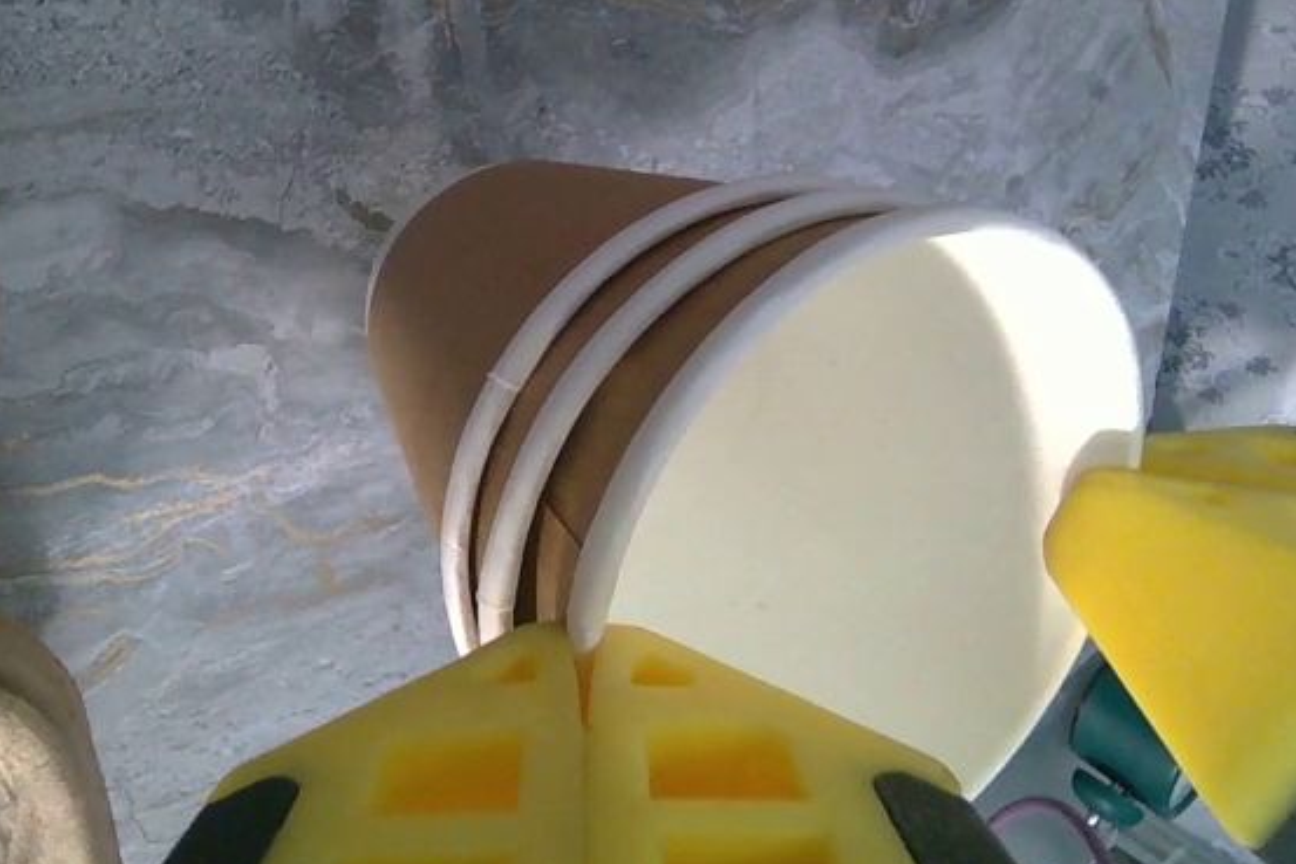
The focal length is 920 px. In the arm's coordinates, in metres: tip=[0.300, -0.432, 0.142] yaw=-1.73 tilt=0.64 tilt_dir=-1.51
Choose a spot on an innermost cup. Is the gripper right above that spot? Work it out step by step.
Innermost cup: pixel (880, 439)
Spot straight below the gripper: (492, 599)
Gap right in the image ≈ 0.064 m
Gap up in the image ≈ 0.004 m
Image right, in the arm's axes = (cos(yaw), sin(yaw)) = (cos(-1.73), sin(-1.73)) = (-0.159, -0.987)
Image up, in the arm's axes = (-sin(yaw), cos(yaw)) = (0.987, -0.159)
Move = gap right · image right + gap up · image up = 0.064 · (-0.159, -0.987) + 0.004 · (0.987, -0.159) = (-0.006, -0.064) m
Goal = tip + move = (0.300, -0.432) + (-0.006, -0.064) = (0.294, -0.496) m
Distance to move = √((-0.006)² + (-0.064)²) = 0.064 m
Lined up (within 0.02 m)? 0.064 ≥ 0.02, so no
